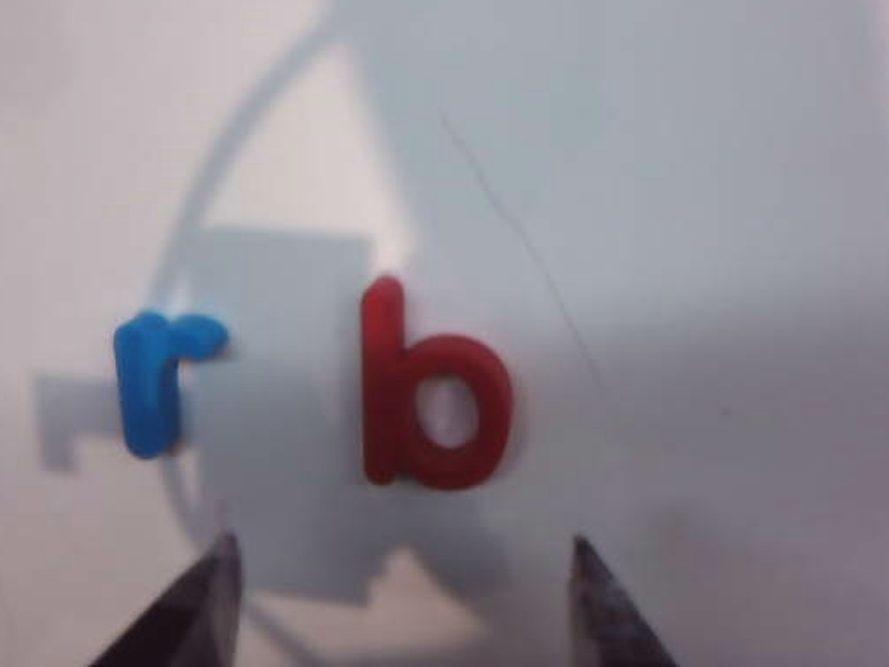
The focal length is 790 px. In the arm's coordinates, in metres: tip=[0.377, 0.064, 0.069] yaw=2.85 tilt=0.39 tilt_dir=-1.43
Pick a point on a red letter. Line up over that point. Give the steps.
Red letter: at (398, 443)
Spot straight below the gripper: (454, 444)
Error right in the picture ≈ -0.009 m
Error up in the picture ≈ 0.000 m
Picture right, in the arm's axes = (cos(yaw), sin(yaw)) = (cos(2.85), sin(2.85)) = (-0.958, 0.287)
Picture up, in the arm's axes = (-sin(yaw), cos(yaw)) = (-0.287, -0.958)
Move = error right × picture right + error up × picture up = -0.009 × (-0.958, 0.287) + 0.000 × (-0.287, -0.958) = (0.009, -0.003) m
Target = tip + move = (0.377, 0.064) + (0.009, -0.003) = (0.386, 0.061) m
Distance to move = √(0.009² + (-0.003)²) = 0.009 m
Lined up before moving (within 0.02 m)? 0.009 < 0.02, so yes
